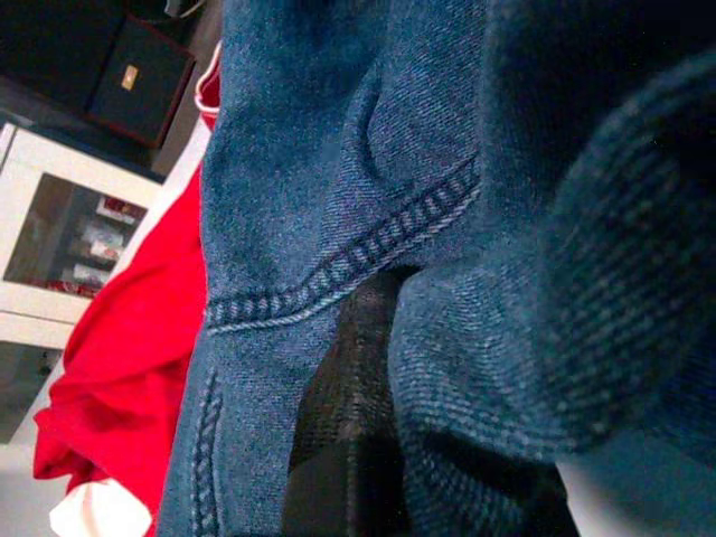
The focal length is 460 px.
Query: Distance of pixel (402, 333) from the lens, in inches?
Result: 2.4 in.
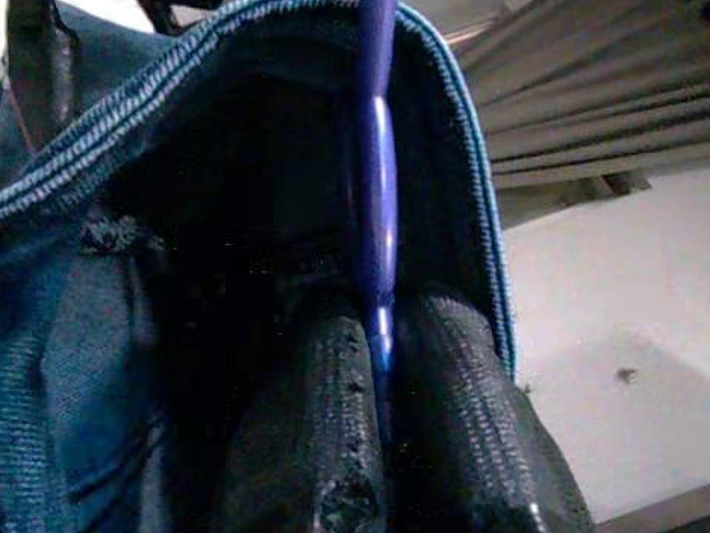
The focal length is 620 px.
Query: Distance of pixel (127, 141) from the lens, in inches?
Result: 2.9 in.
